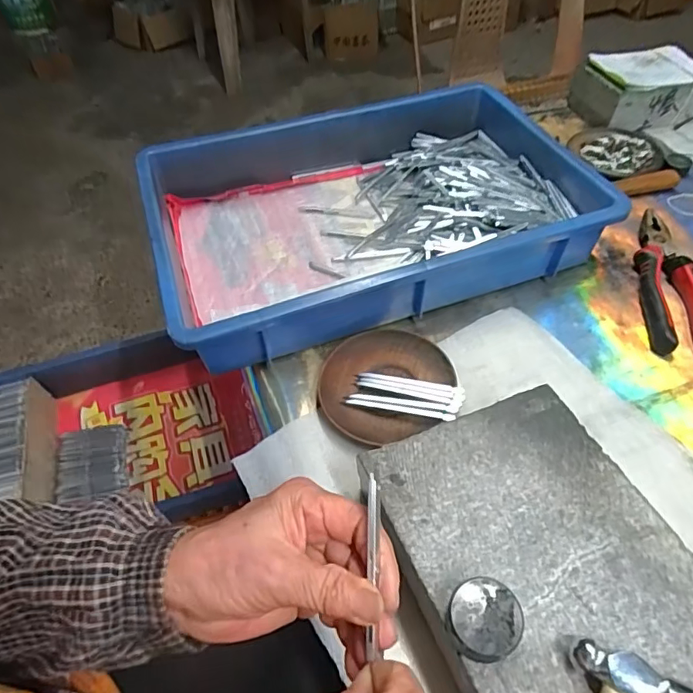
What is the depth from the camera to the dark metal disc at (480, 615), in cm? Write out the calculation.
Edges: (485, 576), (485, 663)
Physical span across the view ≈ 4.7 cm
Apparent span = 663 - 576 = 87 px
Focal length ≈ 520 px
Depth = focal length * physical span / apparent span = 520 * 4.7 / 87 = 28.1 cm
